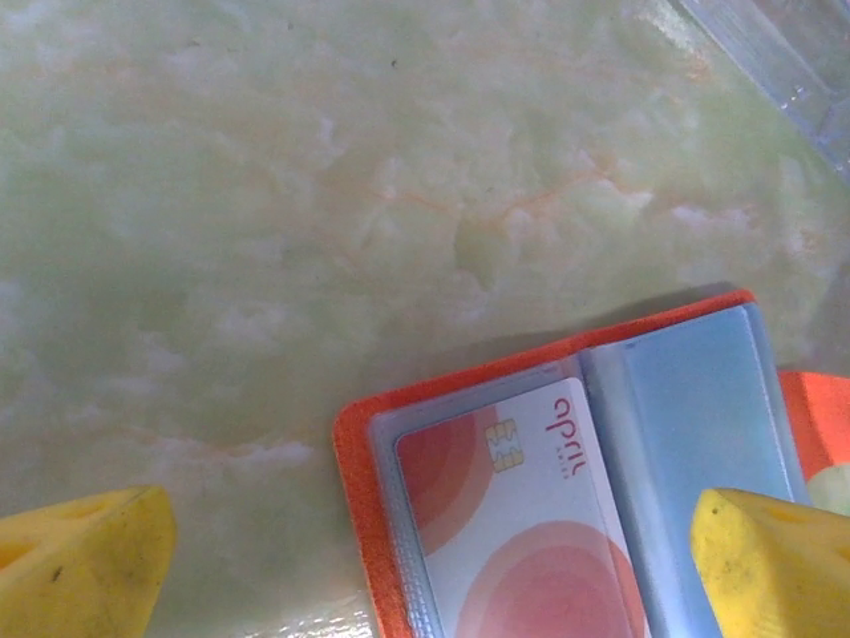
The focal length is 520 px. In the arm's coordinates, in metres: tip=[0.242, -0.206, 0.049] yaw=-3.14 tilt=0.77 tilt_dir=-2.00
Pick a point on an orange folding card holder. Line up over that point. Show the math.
Orange folding card holder: pixel (821, 428)
Where the gripper would land: (382, 465)
Offset right in the picture: about 0.160 m
Offset up in the picture: about 0.009 m
Picture right, in the arm's axes = (cos(yaw), sin(yaw)) = (cos(-3.14), sin(-3.14)) = (-1.000, -0.002)
Picture up, in the arm's axes = (-sin(yaw), cos(yaw)) = (0.002, -1.000)
Move = offset right * picture right + offset up * picture up = 0.160 * (-1.000, -0.002) + 0.009 * (0.002, -1.000) = (-0.160, -0.009) m
New position = tip + move = (0.242, -0.206) + (-0.160, -0.009) = (0.082, -0.215) m
Distance to move = sqrt((-0.160)^2 + (-0.009)^2) = 0.160 m
Lined up before the move (within 0.02 m)? 0.160 >= 0.02, so no
